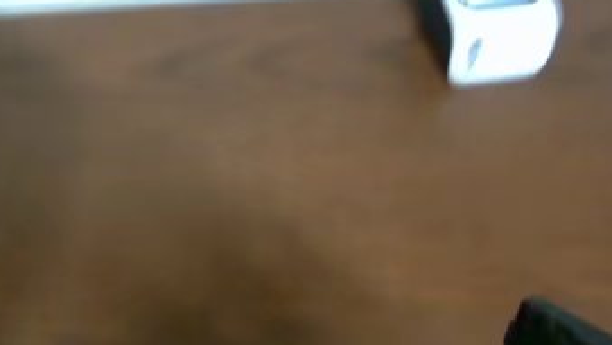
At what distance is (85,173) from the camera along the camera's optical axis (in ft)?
1.409

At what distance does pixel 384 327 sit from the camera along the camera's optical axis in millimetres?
375

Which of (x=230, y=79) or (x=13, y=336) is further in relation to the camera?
(x=230, y=79)

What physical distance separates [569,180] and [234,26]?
1.027ft

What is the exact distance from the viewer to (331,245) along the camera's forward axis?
16.08 inches

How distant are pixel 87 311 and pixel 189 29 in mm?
292

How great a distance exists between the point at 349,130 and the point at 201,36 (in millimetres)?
175

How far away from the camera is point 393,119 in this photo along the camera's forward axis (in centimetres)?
48.7

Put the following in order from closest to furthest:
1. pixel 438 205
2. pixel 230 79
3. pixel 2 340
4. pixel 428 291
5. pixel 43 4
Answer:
pixel 2 340, pixel 428 291, pixel 438 205, pixel 230 79, pixel 43 4

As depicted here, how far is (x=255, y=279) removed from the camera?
15.23 inches

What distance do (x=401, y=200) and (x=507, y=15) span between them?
0.177m

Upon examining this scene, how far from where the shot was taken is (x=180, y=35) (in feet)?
1.767

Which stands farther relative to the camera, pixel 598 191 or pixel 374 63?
pixel 374 63

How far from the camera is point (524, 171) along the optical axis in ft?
1.515

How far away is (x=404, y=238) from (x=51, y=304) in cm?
23.9

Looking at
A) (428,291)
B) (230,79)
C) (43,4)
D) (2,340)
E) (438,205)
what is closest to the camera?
(2,340)

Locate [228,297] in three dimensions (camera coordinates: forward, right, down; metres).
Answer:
(0.378, -0.051, 0.080)

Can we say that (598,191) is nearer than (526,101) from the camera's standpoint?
Yes

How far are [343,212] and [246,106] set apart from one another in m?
0.127

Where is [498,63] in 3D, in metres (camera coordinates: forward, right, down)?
(0.506, 0.157, -0.091)

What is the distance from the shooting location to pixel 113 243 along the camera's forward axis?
1.296ft

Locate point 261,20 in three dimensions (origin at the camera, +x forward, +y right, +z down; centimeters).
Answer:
(55.9, -4.5, -14.8)

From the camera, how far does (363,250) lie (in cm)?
40.8
